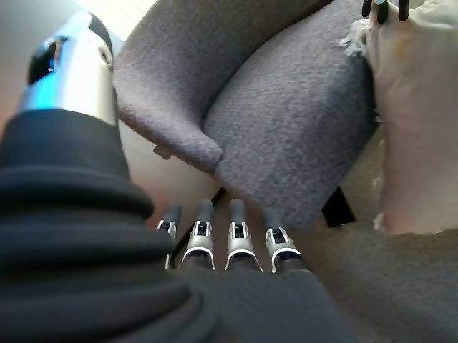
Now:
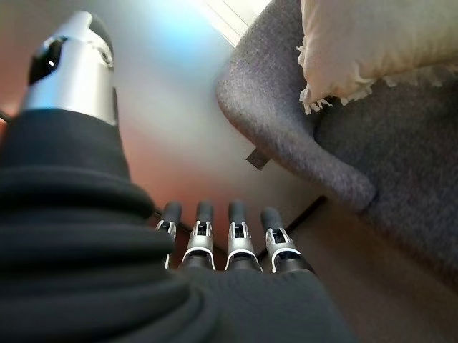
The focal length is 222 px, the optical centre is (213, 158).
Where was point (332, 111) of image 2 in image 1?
[216, 100]
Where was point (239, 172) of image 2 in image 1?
[149, 163]
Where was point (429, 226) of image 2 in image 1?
[240, 169]
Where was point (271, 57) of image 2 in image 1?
[158, 51]
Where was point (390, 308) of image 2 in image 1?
[263, 257]
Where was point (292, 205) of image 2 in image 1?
[203, 190]
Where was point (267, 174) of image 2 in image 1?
[176, 163]
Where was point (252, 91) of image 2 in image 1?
[136, 79]
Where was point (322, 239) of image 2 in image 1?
[226, 215]
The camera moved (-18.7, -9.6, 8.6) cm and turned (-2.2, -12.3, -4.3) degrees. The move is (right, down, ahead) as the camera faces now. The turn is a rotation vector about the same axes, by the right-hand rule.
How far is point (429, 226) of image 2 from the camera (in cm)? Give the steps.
Same point in image 1: (240, 169)
Lens distortion: too large to triangulate
Depth ≈ 36.7 cm
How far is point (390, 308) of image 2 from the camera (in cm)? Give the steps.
Same point in image 1: (263, 257)
Lens distortion: too large to triangulate
Depth ≈ 63.9 cm
